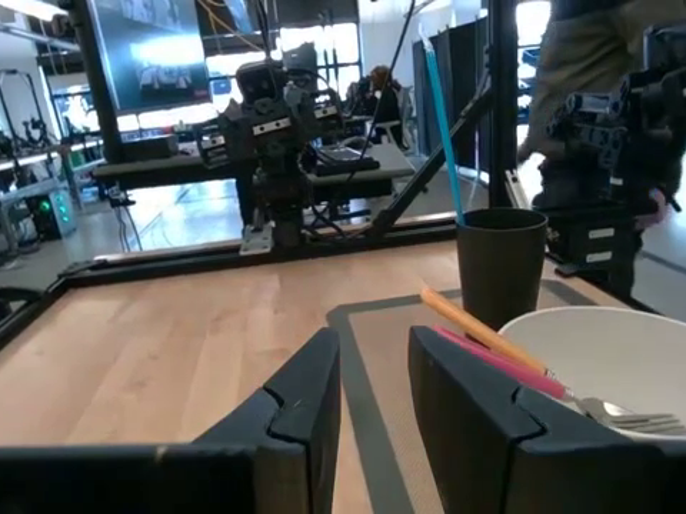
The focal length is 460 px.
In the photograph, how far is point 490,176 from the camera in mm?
773

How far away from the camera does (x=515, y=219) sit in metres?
0.428

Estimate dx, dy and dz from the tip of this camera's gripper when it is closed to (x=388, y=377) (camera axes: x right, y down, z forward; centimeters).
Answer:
(3.4, 9.0, 31.3)

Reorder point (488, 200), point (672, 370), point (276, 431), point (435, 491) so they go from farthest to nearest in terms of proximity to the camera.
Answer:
point (488, 200), point (672, 370), point (435, 491), point (276, 431)

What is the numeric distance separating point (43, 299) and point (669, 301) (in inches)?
100.81

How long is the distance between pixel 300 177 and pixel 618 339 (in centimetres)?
49.3

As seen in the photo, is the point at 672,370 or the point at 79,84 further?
the point at 79,84

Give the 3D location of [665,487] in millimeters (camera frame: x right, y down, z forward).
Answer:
(25, 18, 37)

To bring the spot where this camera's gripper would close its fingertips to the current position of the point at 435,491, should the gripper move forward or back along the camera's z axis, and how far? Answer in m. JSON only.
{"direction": "forward", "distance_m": 0.187}

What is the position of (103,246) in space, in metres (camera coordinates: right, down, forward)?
(-2.280, -0.102, 4.309)

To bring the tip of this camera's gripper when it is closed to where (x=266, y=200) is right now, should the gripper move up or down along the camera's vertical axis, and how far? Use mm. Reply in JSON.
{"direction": "up", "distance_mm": 110}

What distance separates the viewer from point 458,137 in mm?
751

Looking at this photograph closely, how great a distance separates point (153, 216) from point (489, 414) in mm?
4499

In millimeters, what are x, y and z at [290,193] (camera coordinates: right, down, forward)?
(-82, -99, 722)

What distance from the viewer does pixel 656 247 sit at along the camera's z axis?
113.10 inches

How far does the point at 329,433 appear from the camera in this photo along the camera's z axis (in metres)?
0.080

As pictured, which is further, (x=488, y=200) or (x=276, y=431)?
(x=488, y=200)

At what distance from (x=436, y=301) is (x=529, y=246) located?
0.396 feet

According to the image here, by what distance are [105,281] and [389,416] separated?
1.836ft

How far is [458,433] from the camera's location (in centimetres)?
7.6

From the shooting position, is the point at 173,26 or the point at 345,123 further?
the point at 173,26

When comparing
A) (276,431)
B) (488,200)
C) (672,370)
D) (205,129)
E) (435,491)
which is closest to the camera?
(276,431)

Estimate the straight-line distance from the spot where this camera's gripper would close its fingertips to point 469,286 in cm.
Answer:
32.8

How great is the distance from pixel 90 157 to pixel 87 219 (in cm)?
72.1

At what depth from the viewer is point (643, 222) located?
871 mm

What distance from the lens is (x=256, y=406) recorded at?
0.068 m

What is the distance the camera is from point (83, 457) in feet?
0.114
